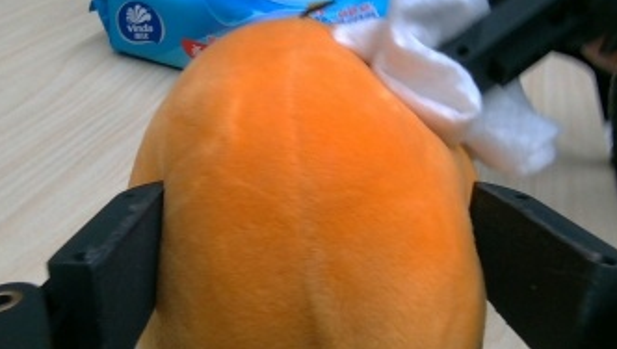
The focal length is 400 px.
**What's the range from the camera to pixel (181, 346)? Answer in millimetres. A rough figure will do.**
74mm.

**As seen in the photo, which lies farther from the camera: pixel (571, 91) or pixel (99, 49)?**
Pixel (571, 91).

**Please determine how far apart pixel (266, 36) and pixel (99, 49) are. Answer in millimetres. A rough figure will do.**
256mm.

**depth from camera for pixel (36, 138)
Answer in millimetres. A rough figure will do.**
216mm.

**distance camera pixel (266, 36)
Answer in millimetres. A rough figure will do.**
86mm.

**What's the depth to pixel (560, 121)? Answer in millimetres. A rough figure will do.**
309mm.

